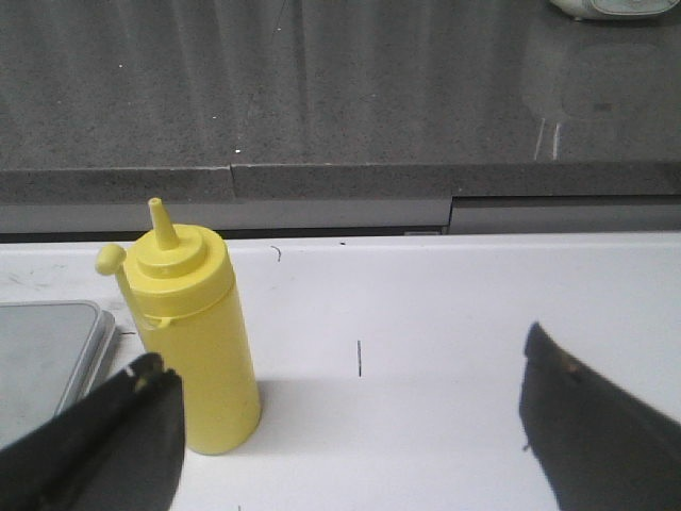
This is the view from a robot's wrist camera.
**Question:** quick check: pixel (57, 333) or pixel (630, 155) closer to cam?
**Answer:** pixel (57, 333)

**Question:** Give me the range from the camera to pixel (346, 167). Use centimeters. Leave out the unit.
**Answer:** 50.9

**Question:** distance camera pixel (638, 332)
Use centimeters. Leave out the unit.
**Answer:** 46.0

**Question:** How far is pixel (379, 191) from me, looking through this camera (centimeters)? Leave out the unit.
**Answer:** 52.5

